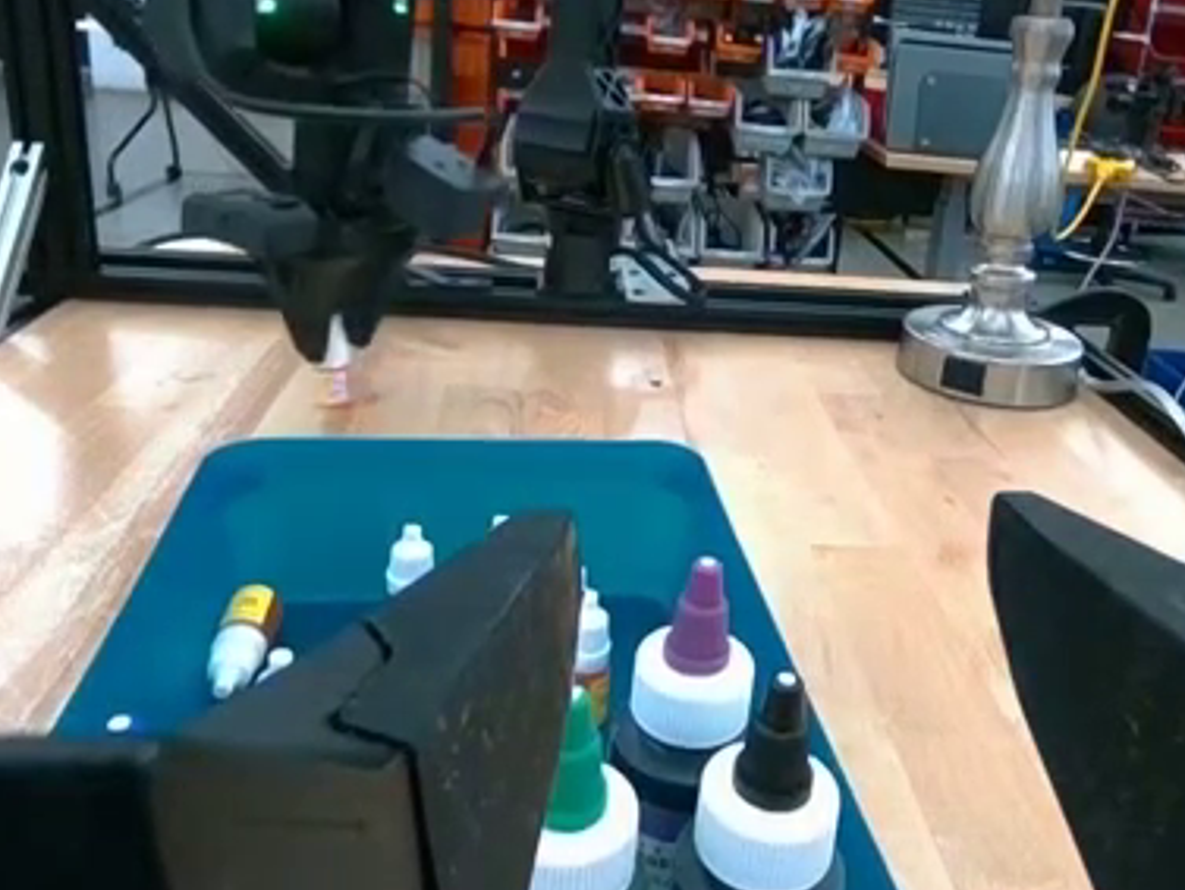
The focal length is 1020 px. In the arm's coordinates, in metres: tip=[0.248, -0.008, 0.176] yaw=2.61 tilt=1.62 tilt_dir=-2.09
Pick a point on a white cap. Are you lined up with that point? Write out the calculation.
White cap: at (765, 850)
Where the gripper would land if it went straight down: below the image
Error right in the image ≈ 0.011 m
Error up in the image ≈ 0.053 m
Image right, in the arm's axes = (cos(yaw), sin(yaw)) = (cos(2.61), sin(2.61)) = (-0.862, 0.507)
Image up, in the arm's axes = (-sin(yaw), cos(yaw)) = (-0.507, -0.862)
Move = error right · image right + error up · image up = 0.011 · (-0.862, 0.507) + 0.053 · (-0.507, -0.862) = (-0.036, -0.040) m
Target = tip + move = (0.248, -0.008) + (-0.036, -0.040) = (0.212, -0.048) m
Length of the move = √((-0.036)² + (-0.040)²) = 0.054 m
Lined up (within 0.02 m)? 0.054 ≥ 0.02, so no
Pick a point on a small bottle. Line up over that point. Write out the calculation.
Small bottle: at (249, 630)
Where the gripper would land if it went straight down: below the image
Error right in the image ≈ -0.152 m
Error up in the image ≈ 0.207 m
Image right, in the arm's axes = (cos(yaw), sin(yaw)) = (cos(2.61), sin(2.61)) = (-0.862, 0.507)
Image up, in the arm's axes = (-sin(yaw), cos(yaw)) = (-0.507, -0.862)
Move = error right · image right + error up · image up = -0.152 · (-0.862, 0.507) + 0.207 · (-0.507, -0.862) = (0.026, -0.255) m
Target = tip + move = (0.248, -0.008) + (0.026, -0.255) = (0.274, -0.263) m
Length of the move = √(0.026² + (-0.255)²) = 0.256 m
Already lined up (within 0.02 m)? 0.256 ≥ 0.02, so no
